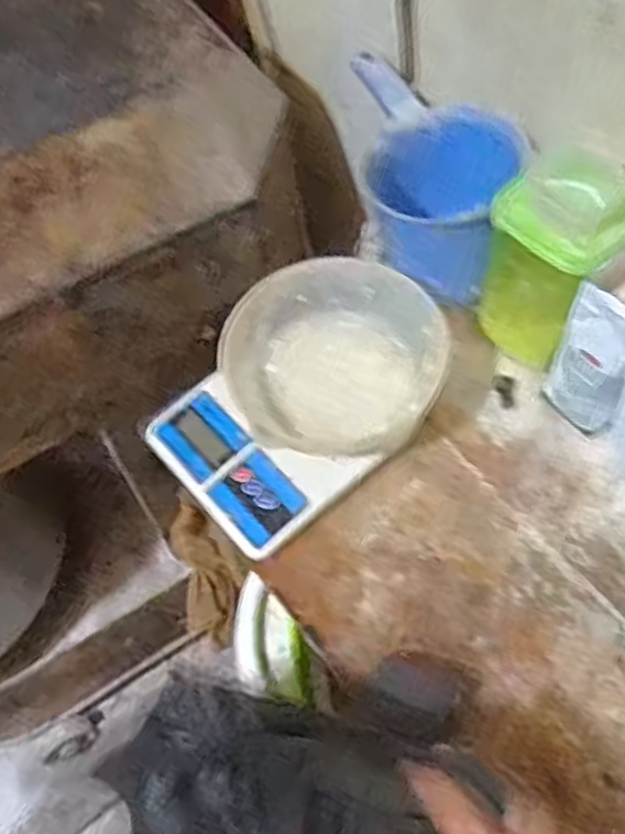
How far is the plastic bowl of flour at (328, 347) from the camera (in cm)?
65.5
